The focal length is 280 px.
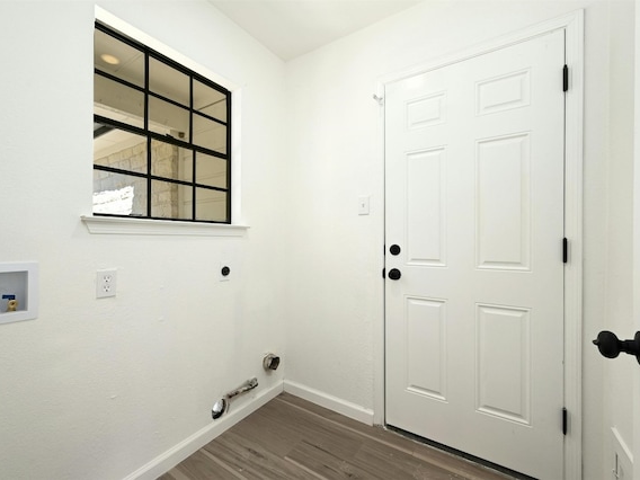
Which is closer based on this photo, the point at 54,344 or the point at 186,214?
the point at 54,344

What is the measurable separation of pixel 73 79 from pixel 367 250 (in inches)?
66.4

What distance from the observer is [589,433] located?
1307 mm

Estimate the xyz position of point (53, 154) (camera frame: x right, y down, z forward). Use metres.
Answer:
(-1.06, -0.34, 1.10)

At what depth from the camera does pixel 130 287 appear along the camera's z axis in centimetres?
133

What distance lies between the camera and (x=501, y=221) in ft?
4.86

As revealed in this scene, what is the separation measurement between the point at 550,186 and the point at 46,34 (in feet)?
7.34

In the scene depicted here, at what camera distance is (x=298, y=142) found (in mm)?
2195

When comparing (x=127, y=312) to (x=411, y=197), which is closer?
(x=127, y=312)

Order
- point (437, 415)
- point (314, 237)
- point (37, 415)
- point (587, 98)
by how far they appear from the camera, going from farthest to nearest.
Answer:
point (314, 237) > point (437, 415) > point (587, 98) > point (37, 415)

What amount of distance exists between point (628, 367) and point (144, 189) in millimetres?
2350

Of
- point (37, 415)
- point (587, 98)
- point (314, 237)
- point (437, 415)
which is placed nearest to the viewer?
point (37, 415)

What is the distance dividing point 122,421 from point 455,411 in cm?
170

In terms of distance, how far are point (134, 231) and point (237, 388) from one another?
119cm

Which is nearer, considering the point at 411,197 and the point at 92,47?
the point at 92,47

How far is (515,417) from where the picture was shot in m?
1.45

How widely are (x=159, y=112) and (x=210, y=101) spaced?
1.11 ft

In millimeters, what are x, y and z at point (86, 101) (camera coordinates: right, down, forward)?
(-1001, -589, 1187)

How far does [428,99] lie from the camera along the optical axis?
5.47ft

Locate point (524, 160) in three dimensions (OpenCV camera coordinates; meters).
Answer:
(1.01, -0.39, 1.43)

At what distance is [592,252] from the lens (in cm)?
130

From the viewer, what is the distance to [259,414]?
1937 millimetres

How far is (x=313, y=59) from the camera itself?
2117 mm
